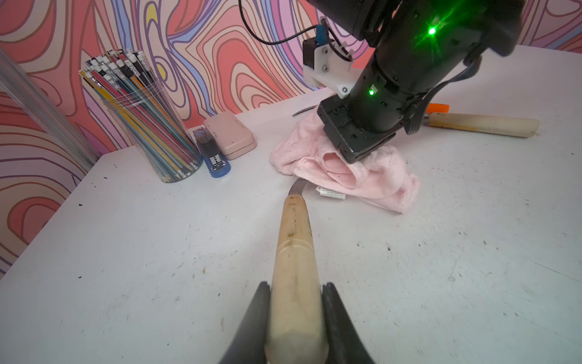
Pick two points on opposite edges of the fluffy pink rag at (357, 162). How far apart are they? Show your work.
Real size ≈ 19.2 cm
Edge pixels: (285, 138), (419, 184)
Size in pixels = √((419 - 285)² + (184 - 138)²) = 142 px
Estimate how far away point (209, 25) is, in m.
0.47
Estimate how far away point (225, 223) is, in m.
0.28
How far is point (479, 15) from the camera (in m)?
0.12
